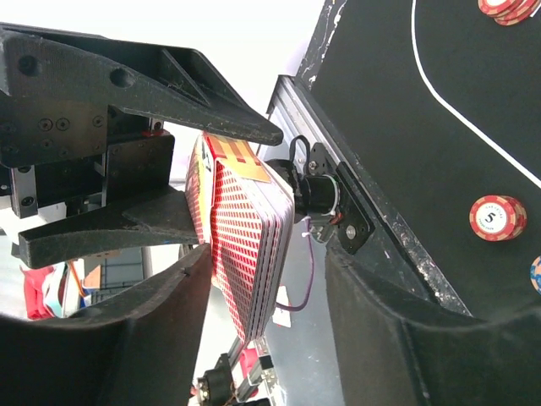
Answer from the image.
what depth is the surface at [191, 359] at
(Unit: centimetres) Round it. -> 11 cm
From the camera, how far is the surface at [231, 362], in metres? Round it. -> 1.02 m
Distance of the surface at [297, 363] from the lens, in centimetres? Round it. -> 67 cm
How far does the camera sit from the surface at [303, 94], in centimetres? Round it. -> 63 cm
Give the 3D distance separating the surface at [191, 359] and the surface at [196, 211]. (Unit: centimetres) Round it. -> 9 cm
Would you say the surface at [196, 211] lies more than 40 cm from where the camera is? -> No
